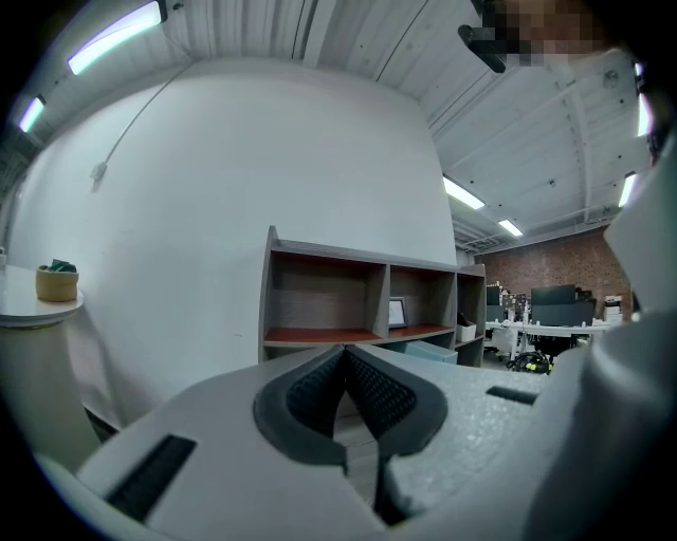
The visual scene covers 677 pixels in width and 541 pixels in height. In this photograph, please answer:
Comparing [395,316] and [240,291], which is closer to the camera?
[240,291]

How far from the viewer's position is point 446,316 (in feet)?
1.671

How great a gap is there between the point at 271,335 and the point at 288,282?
0.161 m

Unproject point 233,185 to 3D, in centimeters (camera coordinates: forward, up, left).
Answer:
(43.0, 27.4, 35.0)

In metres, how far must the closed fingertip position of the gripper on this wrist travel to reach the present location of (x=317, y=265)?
0.390

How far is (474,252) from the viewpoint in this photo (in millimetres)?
4075

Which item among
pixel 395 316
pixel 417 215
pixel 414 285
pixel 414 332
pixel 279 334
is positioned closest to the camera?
pixel 279 334

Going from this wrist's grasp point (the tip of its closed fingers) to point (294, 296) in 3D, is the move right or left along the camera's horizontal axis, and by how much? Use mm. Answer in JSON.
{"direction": "left", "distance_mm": 141}

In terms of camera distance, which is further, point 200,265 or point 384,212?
point 384,212

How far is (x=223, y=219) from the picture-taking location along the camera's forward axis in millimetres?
413

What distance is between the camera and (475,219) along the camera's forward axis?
2791 mm

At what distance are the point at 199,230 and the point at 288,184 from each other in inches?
12.66

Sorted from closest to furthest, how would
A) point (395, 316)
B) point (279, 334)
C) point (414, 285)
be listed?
point (279, 334), point (395, 316), point (414, 285)

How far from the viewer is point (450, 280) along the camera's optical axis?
0.513 metres

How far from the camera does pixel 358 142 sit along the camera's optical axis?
61.2 centimetres

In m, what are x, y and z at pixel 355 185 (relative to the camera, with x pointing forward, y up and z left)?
(0.573, 0.323, -0.061)

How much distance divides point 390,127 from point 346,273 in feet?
2.923

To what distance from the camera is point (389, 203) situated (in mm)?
613

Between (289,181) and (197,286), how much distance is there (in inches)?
17.47

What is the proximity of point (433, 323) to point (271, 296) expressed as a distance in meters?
0.590

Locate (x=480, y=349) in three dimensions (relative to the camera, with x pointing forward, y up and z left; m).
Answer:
(0.530, -0.361, -0.629)

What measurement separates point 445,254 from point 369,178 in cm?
50.4

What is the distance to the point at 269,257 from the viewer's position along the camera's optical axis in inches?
12.81

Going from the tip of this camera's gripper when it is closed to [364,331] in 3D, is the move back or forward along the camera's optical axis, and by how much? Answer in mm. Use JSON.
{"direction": "forward", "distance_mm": 352}

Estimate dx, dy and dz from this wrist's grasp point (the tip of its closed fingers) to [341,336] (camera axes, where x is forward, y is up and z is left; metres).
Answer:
(0.291, -0.125, 0.005)

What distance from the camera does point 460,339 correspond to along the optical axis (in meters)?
0.492

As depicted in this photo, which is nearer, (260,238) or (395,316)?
(260,238)
